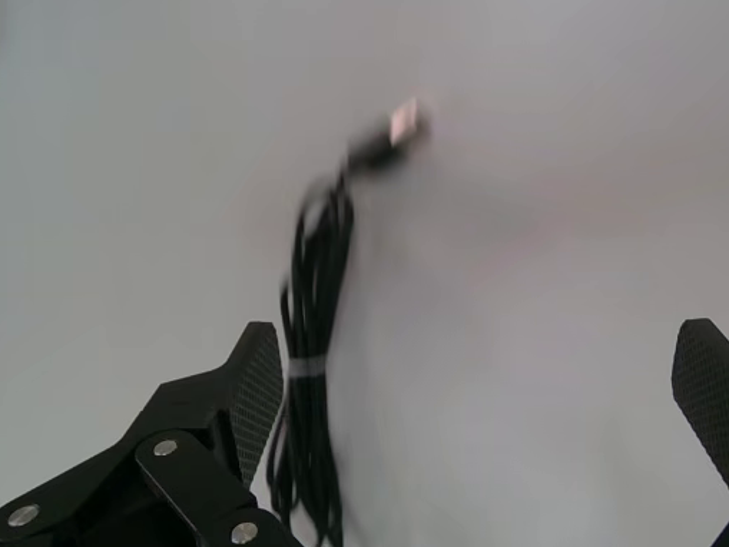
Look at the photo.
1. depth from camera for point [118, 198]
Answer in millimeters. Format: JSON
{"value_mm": 267}
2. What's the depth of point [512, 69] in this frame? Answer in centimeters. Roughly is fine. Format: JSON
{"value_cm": 23}
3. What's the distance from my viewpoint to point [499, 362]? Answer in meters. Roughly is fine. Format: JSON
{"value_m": 0.23}
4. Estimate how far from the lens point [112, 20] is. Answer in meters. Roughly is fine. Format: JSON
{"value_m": 0.27}
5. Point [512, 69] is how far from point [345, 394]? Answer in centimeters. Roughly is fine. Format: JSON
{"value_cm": 14}
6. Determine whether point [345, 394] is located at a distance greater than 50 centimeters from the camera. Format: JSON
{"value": false}
